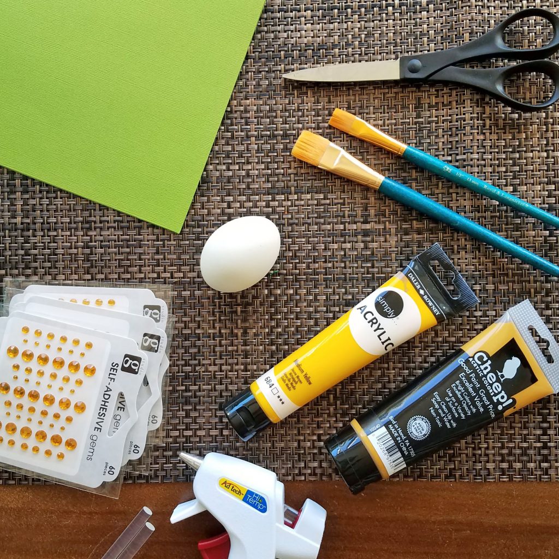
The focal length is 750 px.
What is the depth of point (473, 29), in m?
0.465
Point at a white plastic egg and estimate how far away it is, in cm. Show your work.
Location: (239, 253)
Edge pixels: (206, 282), (274, 225)
Size in pixels = √((274 − 206)² + (282 − 225)²) = 89 px
Physical size ≈ 5.2 cm
Depth = focal length × physical size ÷ size in pixels = 750 × 5.2 ÷ 89 = 43.8 cm
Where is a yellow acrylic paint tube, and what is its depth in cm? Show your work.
Location: (354, 340)
Edge pixels: (231, 423), (457, 271)
Size in pixels = √((457 − 231)² + (423 − 271)²) = 272 px
Physical size ≈ 16.1 cm
Depth = focal length × physical size ÷ size in pixels = 750 × 16.1 ÷ 272 = 44.4 cm
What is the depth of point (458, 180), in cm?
45.5
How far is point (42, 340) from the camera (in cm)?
46.5
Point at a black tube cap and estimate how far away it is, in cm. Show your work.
Location: (352, 459)
Edge pixels: (338, 432), (367, 485)
Size in pixels = √((367 − 338)² + (485 − 432)²) = 60 px
Physical size ≈ 3.6 cm
Depth = focal length × physical size ÷ size in pixels = 750 × 3.6 ÷ 60 = 45.0 cm
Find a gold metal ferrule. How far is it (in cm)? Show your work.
Location: (349, 167)
Edge pixels: (323, 154), (380, 183)
Size in pixels = √((380 − 323)² + (183 − 154)²) = 64 px
Physical size ≈ 3.9 cm
Depth = focal length × physical size ÷ size in pixels = 750 × 3.9 ÷ 64 = 45.7 cm
